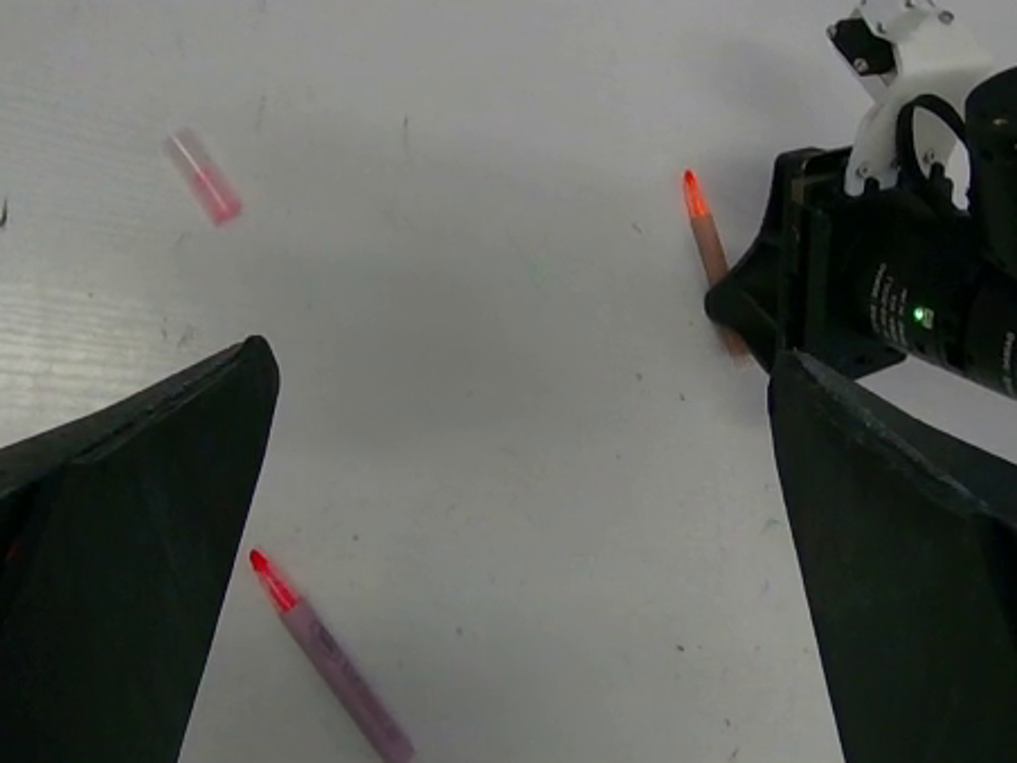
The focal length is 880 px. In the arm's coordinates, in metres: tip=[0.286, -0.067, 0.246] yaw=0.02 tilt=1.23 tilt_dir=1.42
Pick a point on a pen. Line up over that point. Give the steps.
Pen: pixel (300, 617)
Spot straight below the gripper: (279, 464)
Error right in the picture ≈ 0.013 m
Error up in the picture ≈ -0.057 m
Picture right, in the arm's axes = (cos(yaw), sin(yaw)) = (cos(0.02), sin(0.02)) = (1.000, 0.020)
Picture up, in the arm's axes = (-sin(yaw), cos(yaw)) = (-0.020, 1.000)
Move = error right × picture right + error up × picture up = 0.013 × (1.000, 0.020) + (-0.057) × (-0.020, 1.000) = (0.014, -0.057) m
New position = tip + move = (0.286, -0.067) + (0.014, -0.057) = (0.300, -0.124) m
Distance to move = √(0.014² + (-0.057)²) = 0.059 m
Lined up before the move (within 0.02 m)? 0.059 ≥ 0.02, so no
